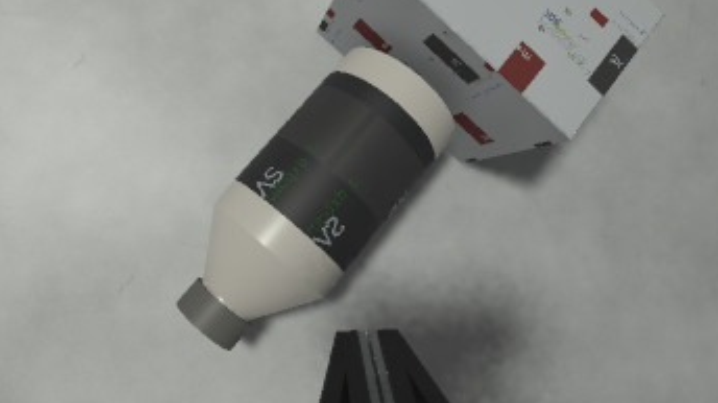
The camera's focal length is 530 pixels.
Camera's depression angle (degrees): 75°
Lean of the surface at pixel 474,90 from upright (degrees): 0°
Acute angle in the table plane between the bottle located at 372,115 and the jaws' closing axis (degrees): 47°
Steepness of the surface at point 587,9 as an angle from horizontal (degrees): 0°
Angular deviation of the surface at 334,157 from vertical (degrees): 77°
